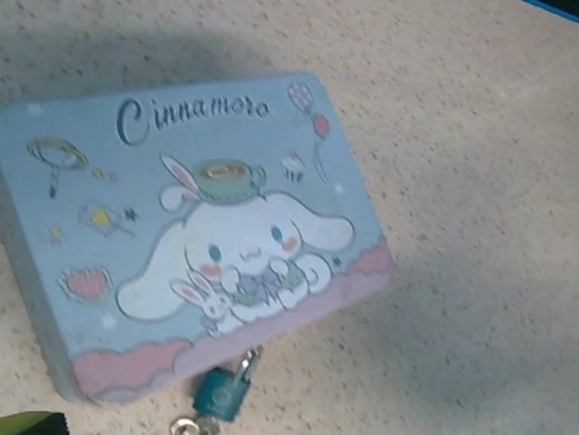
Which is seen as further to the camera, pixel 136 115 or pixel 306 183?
pixel 306 183

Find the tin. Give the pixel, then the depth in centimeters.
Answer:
(181,237), 24.5 centimeters

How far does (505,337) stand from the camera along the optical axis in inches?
17.34

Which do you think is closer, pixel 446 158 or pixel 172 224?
pixel 172 224

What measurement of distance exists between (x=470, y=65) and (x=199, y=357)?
0.423 meters

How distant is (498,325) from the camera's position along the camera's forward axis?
0.441 metres

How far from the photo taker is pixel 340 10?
457mm

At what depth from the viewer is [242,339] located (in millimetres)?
246

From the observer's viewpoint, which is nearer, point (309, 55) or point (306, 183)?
point (306, 183)

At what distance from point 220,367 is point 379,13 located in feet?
1.114

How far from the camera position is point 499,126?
52.5 cm

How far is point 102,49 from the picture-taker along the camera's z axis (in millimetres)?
339

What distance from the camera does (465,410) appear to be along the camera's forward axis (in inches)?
15.56

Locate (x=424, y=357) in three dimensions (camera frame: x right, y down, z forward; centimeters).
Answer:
(10.0, 10.3, 39.1)

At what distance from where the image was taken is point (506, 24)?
1.926ft

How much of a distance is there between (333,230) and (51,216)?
0.136 meters

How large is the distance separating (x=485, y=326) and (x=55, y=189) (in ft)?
1.128

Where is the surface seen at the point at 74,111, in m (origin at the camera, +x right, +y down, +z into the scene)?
(-0.091, -0.045, 0.239)
